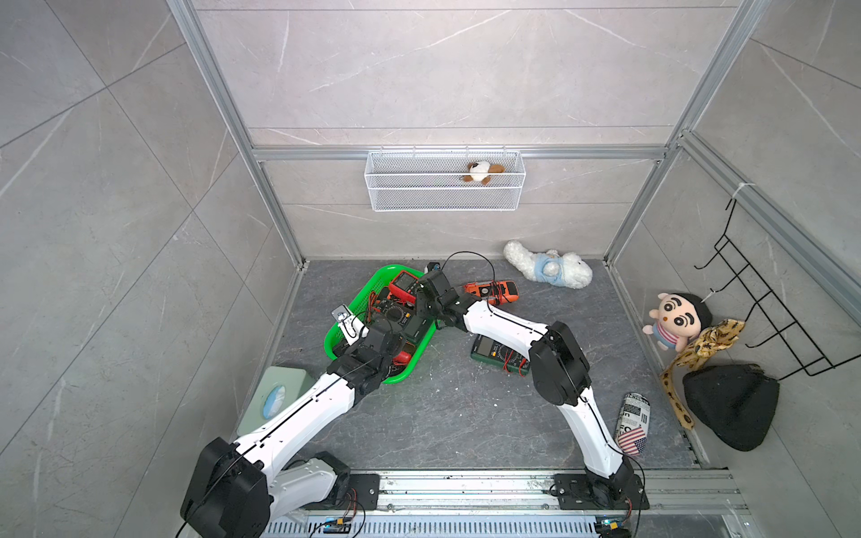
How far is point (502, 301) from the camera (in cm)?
106.5
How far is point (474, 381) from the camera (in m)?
0.93
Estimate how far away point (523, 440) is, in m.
0.82
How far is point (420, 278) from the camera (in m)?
0.79
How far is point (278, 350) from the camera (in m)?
1.00
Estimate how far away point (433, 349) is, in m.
0.99
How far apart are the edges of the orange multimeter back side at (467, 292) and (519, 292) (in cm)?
17.4
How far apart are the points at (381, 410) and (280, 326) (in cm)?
48.6
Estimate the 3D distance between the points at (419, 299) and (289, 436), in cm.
48.3
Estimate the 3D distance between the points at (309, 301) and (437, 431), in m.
0.60
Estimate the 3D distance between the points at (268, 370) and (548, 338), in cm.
70.0
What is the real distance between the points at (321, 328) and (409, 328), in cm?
30.3
